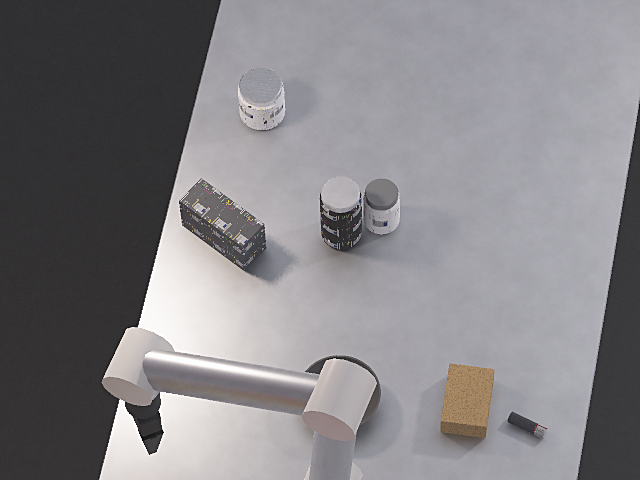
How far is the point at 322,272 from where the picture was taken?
5.058 m

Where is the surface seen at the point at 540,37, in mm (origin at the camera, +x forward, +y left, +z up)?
(5295, -423, 389)

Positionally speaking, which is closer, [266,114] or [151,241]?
[266,114]

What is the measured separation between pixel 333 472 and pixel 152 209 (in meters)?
1.801

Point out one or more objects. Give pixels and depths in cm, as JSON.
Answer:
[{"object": "battery", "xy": [527, 425], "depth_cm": 488.0}, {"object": "jar", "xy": [261, 98], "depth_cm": 512.6}]

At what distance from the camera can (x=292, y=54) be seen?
528.8 centimetres

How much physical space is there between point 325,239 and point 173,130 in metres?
1.306

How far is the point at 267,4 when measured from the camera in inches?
210.40

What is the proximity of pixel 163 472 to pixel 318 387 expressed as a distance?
65.0 cm

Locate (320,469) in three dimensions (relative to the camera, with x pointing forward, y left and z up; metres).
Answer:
(4.514, -0.001, -0.376)

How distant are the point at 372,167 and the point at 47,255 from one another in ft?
4.032

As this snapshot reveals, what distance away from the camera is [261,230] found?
16.437 feet

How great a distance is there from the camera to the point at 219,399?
4.424 metres

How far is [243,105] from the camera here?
5151 mm

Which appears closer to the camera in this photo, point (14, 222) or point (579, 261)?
point (579, 261)

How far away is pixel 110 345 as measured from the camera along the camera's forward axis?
604.3 cm

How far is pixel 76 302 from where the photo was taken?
609.6 cm
